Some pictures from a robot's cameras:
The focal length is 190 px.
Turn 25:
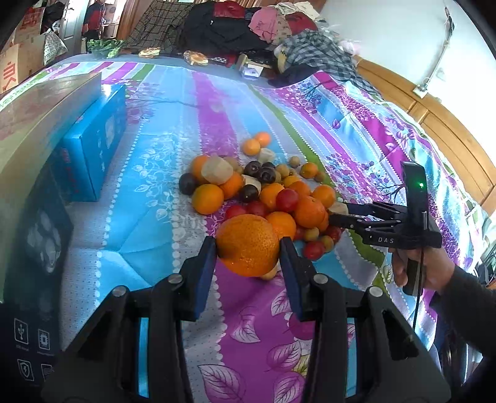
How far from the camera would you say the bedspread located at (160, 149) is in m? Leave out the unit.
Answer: 0.265
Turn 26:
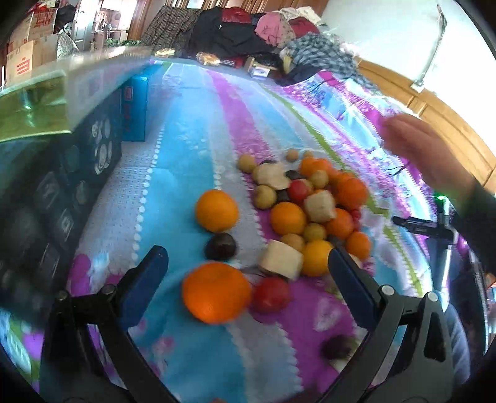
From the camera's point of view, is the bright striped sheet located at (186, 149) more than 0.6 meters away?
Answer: No
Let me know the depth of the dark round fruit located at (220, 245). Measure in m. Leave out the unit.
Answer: 0.138
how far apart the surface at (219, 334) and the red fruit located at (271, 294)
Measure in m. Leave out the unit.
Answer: 0.047
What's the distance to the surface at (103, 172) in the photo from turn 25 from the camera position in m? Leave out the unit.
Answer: 0.175
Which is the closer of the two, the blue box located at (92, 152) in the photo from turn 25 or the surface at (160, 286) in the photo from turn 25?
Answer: surface at (160, 286) in the photo from turn 25
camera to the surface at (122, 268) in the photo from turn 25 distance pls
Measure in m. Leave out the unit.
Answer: 0.134
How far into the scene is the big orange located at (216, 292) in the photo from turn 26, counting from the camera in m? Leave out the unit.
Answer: 0.099
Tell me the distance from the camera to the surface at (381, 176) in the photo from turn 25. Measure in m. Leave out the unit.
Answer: 0.533
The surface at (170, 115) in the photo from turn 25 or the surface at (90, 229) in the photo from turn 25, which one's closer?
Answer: surface at (90, 229) in the photo from turn 25
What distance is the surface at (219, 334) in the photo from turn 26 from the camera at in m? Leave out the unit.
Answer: 0.100
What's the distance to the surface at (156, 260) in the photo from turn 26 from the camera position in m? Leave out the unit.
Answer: 0.087
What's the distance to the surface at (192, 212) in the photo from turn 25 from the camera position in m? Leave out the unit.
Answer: 0.215
